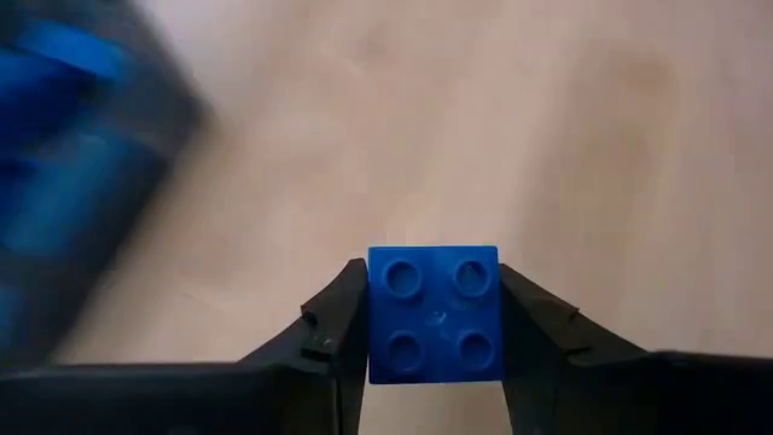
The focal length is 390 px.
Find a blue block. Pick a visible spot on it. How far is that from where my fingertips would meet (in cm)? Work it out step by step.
Where the fingertips would meet: pixel (425, 289), depth ≈ 11.0 cm
Blue block: pixel (433, 294), depth ≈ 9.0 cm
Forward = object depth − fingertip depth = 9.0 − 11.0 = -2.0 cm
Right of the fingertips ≈ 0.0 cm
Down from the fingertips ≈ -0.2 cm
Total distance = √(forward² + right² + down²) = √((-2.0)² + 0.0² + (-0.2)²) = 2.0 cm
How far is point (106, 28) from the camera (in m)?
0.19
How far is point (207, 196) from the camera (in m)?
0.20
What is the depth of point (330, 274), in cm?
17.3
